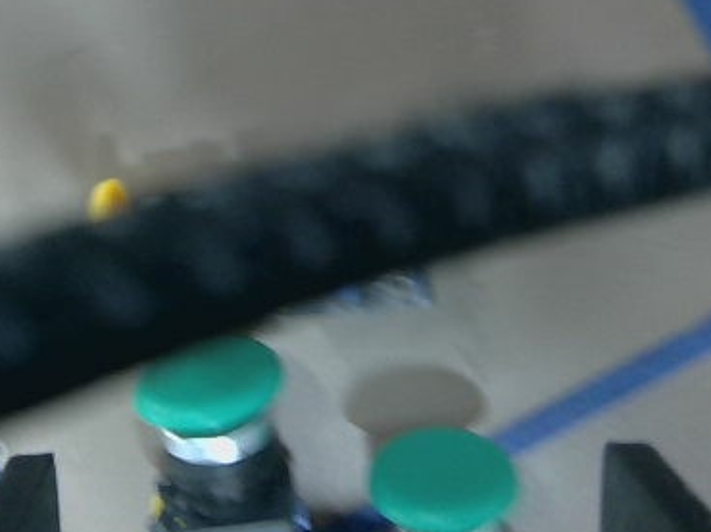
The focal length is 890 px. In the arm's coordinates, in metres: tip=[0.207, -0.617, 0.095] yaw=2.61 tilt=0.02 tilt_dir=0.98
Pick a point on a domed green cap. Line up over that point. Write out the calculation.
Domed green cap: at (442, 481)
Spot straight below the gripper: (299, 302)
Offset right in the picture: about 0.037 m
Offset up in the picture: about -0.043 m
Picture right, in the arm's axes = (cos(yaw), sin(yaw)) = (cos(2.61), sin(2.61)) = (-0.862, 0.507)
Picture up, in the arm's axes = (-sin(yaw), cos(yaw)) = (-0.507, -0.862)
Move = offset right * picture right + offset up * picture up = 0.037 * (-0.862, 0.507) + (-0.043) * (-0.507, -0.862) = (-0.010, 0.056) m
New position = tip + move = (0.207, -0.617) + (-0.010, 0.056) = (0.197, -0.561) m
Length of the move = sqrt((-0.010)^2 + 0.056^2) = 0.057 m
Already lined up (within 0.02 m)? 0.057 >= 0.02, so no
